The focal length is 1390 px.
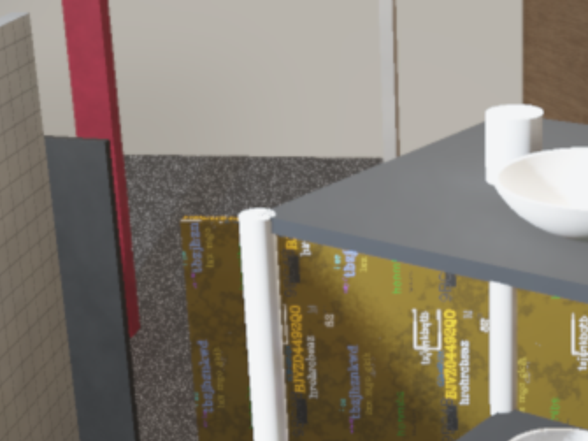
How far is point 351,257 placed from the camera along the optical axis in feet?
5.361

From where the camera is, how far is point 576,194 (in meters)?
0.810

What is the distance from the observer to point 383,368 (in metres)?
1.671

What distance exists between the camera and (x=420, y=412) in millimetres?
1680
